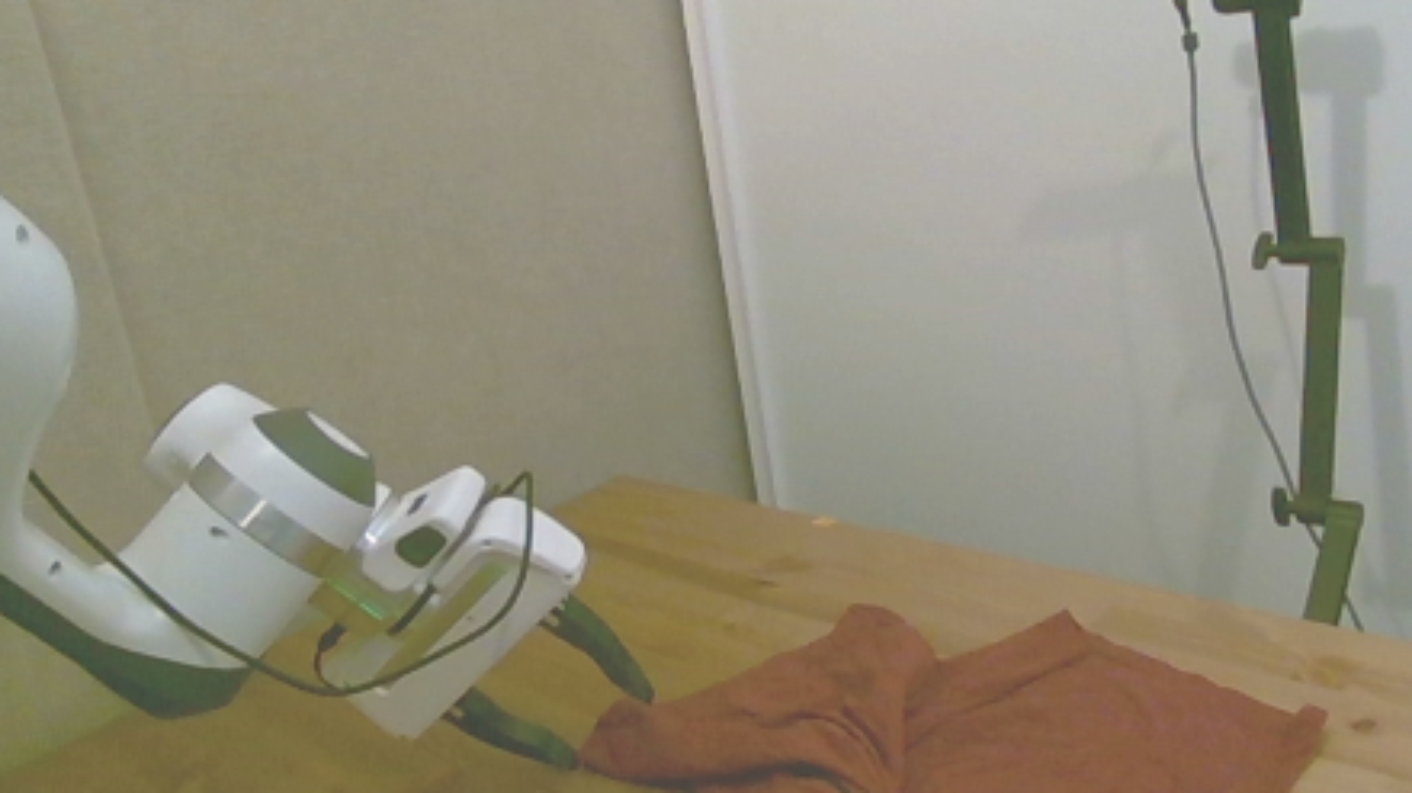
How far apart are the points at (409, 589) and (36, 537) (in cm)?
24.5
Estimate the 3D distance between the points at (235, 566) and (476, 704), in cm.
23.9
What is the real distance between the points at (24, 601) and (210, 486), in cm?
11.0
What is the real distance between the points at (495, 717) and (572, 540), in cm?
14.9
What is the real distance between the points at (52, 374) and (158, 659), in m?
0.193
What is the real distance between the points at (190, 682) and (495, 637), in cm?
20.1
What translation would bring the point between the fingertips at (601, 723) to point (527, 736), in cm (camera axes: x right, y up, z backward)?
-5.1, -0.8, 0.3
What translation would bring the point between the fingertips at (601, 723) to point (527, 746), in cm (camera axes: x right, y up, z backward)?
-5.1, -1.5, 0.3
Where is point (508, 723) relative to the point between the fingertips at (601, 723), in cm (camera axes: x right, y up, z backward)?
-6.4, 0.2, 0.7
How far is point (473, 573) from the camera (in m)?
0.816
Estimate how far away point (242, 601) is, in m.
0.685
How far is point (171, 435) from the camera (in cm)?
75.7
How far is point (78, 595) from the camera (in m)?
0.623
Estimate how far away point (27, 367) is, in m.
0.537
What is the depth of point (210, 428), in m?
0.740
